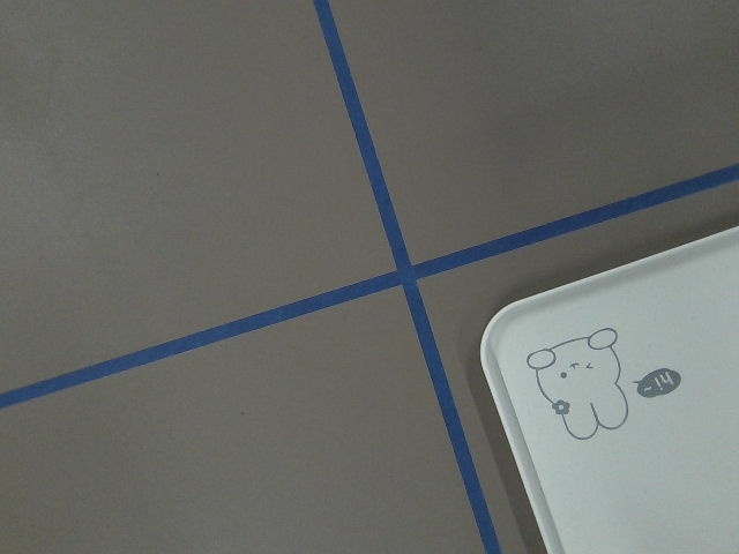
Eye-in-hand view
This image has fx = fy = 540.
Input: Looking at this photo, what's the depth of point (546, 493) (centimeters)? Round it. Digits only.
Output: 34
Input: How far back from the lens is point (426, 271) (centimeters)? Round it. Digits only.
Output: 36
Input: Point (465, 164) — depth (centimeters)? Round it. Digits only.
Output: 36
